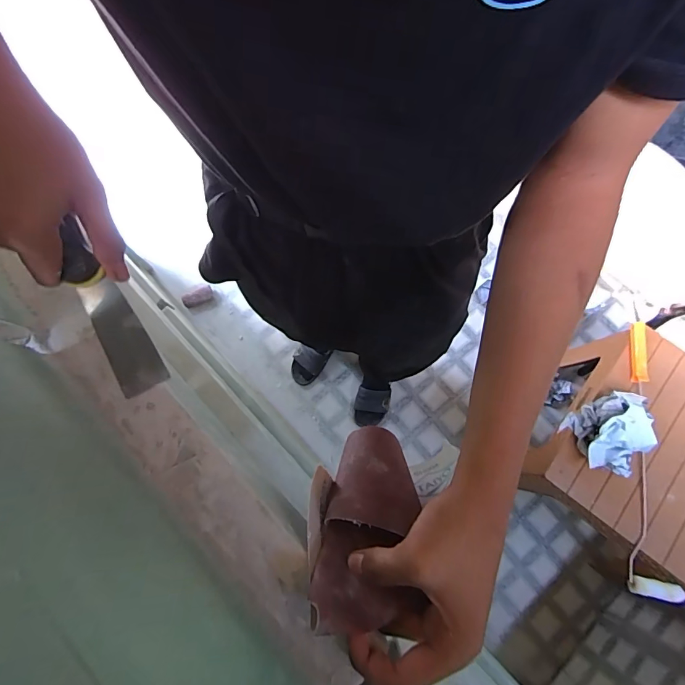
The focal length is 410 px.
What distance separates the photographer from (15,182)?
9.36 inches

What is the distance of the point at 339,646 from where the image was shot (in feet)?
0.856

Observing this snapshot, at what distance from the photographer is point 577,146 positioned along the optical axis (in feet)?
0.896

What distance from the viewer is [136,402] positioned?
304 mm

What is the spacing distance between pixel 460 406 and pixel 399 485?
111.4cm

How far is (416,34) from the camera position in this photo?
7.17 inches

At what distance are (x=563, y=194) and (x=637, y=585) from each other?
0.898 metres

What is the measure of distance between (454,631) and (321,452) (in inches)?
44.15

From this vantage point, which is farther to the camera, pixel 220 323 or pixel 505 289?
pixel 220 323

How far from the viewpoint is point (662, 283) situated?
1.066 meters

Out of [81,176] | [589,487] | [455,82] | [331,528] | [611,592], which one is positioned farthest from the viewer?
[611,592]

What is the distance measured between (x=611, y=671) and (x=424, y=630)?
3.728 ft

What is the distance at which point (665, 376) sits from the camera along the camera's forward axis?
95.9 cm

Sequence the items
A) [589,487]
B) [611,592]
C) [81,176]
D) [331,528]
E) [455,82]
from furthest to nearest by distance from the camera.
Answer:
[611,592], [589,487], [331,528], [81,176], [455,82]

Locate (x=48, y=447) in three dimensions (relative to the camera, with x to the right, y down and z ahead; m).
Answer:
(-0.411, 0.146, 0.572)

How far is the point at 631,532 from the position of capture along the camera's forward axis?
0.855 metres

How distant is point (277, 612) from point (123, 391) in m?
0.188

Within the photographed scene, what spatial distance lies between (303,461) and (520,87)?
124.7 centimetres

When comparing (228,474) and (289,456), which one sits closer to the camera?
(228,474)

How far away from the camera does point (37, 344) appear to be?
0.313 m

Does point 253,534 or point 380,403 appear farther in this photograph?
point 380,403

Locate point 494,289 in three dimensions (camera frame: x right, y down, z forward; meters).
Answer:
(0.122, -0.042, 0.330)

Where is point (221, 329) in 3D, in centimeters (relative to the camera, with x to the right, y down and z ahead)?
(-43.3, -4.5, 146.3)
